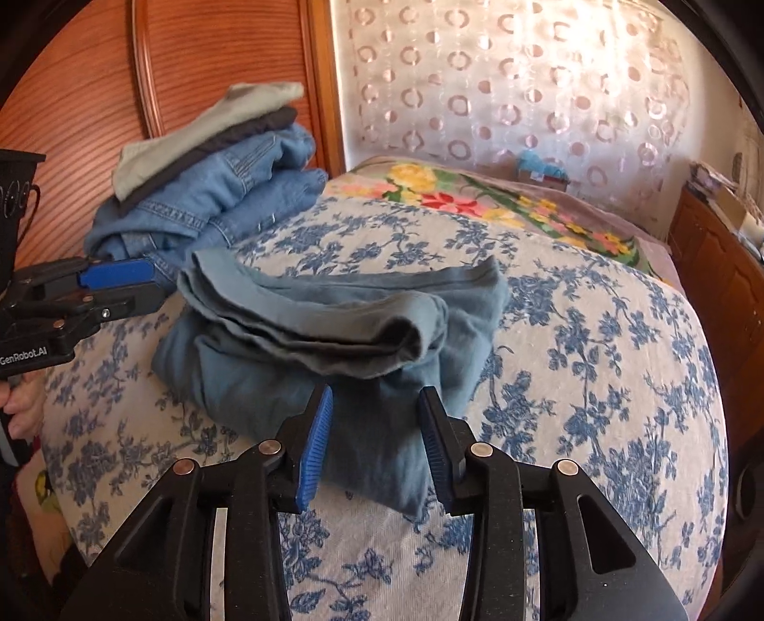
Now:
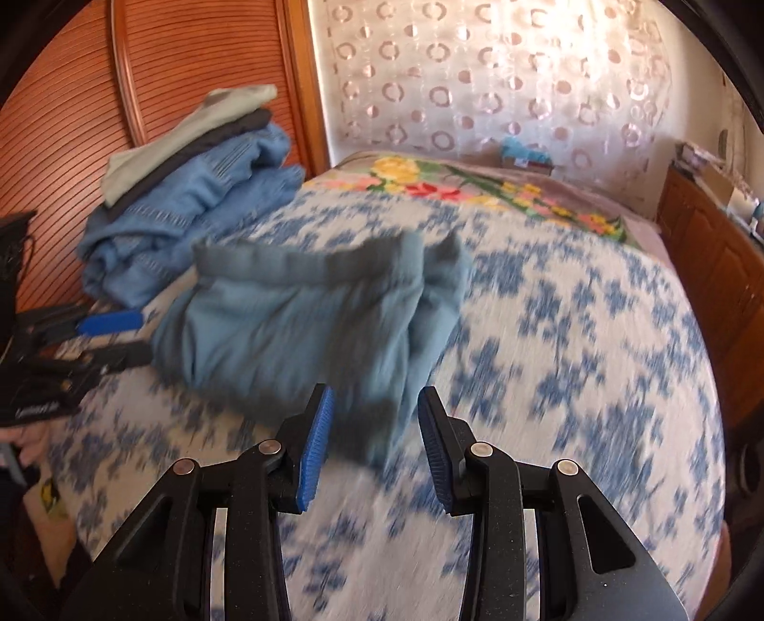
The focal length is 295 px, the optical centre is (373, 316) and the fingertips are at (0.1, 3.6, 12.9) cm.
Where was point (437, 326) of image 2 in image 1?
[473, 358]
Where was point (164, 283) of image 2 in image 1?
[176, 286]
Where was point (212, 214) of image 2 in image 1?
[229, 215]
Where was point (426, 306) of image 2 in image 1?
[462, 336]
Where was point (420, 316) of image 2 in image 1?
[457, 346]
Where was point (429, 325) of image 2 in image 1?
[466, 357]
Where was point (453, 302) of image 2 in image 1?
[488, 331]
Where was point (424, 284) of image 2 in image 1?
[456, 308]
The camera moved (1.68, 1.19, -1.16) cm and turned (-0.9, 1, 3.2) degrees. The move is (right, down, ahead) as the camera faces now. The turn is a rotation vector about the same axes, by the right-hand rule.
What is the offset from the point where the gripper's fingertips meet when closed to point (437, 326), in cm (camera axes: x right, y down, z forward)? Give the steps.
Match in image 1: (473, 358)
Lens distortion: too large to triangulate
Depth by eye ~ 16.5 cm
Right of the camera = (x - centre x) * depth / focal length = (437 - 373) * 16.5 / 295 = 3.6 cm
Down from the camera = (y - centre y) * depth / focal length = (326 - 316) * 16.5 / 295 = 0.6 cm
From the fingertips = (right, down, depth) - fingertips = (3.6, 0.6, 16.5) - (0.1, 3.6, 12.9) = (3.5, -3.0, 3.6) cm
Between the fingers? no
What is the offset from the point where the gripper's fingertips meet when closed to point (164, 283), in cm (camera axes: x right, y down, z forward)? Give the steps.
Match in image 1: (176, 286)
Lens distortion: too large to triangulate
Depth by eye ~ 25.1 cm
Right of the camera ~ -21.9 cm
Down from the camera ~ -3.4 cm
From the fingertips = (right, down, depth) - fingertips = (-21.9, -3.4, 25.1) - (0.1, 3.6, 12.9) = (-22.0, -7.0, 12.2) cm
Between the fingers? no
